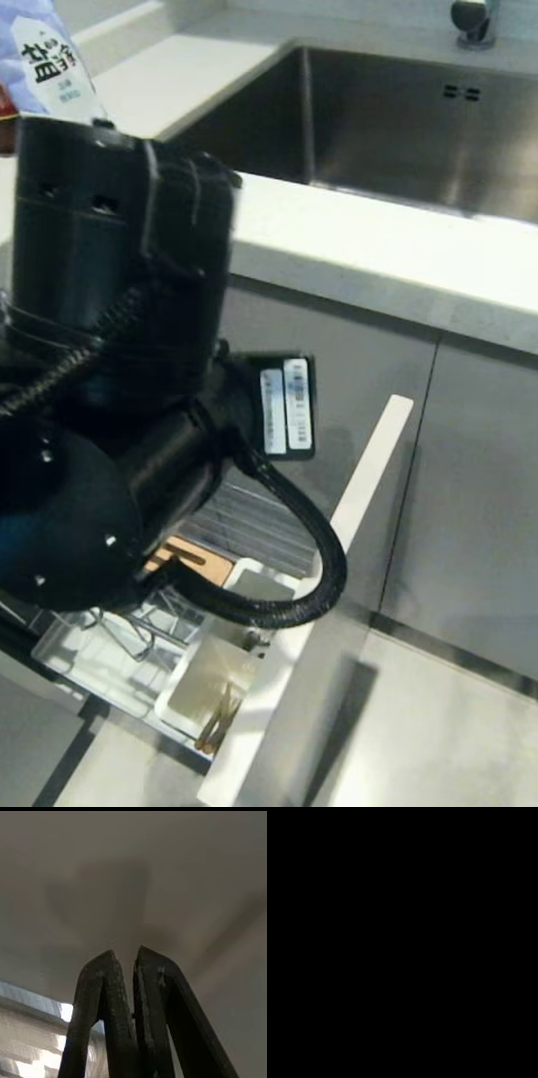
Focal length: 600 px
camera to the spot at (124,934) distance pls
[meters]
0.479 m
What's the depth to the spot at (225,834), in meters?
0.340 m
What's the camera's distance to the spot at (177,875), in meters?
0.387 m
